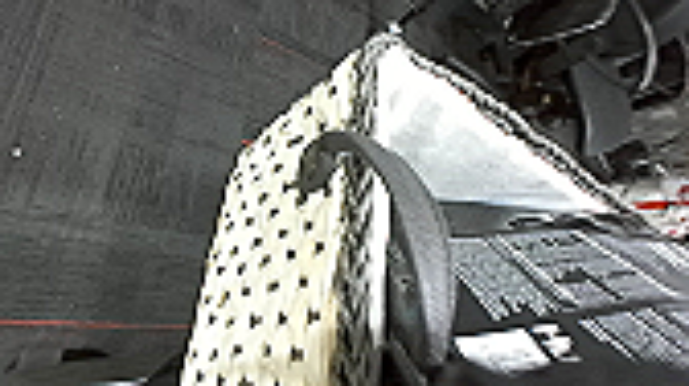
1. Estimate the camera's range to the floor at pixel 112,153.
Around 73.5 centimeters
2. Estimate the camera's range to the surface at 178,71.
Around 85.2 centimeters
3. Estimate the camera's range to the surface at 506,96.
Around 149.6 centimeters
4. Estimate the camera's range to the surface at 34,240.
Around 63.5 centimeters
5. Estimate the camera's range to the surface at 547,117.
Around 141.3 centimeters
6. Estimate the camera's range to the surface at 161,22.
Around 85.2 centimeters
